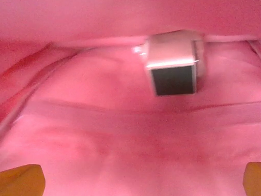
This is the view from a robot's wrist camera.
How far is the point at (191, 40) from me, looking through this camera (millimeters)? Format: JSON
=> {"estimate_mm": 217}
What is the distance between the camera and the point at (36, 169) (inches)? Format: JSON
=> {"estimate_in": 3.6}
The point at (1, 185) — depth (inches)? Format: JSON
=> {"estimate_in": 2.9}
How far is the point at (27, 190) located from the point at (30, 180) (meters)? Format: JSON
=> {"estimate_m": 0.004}
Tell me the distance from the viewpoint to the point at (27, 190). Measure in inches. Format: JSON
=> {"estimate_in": 3.3}
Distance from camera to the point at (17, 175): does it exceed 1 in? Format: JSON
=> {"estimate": true}
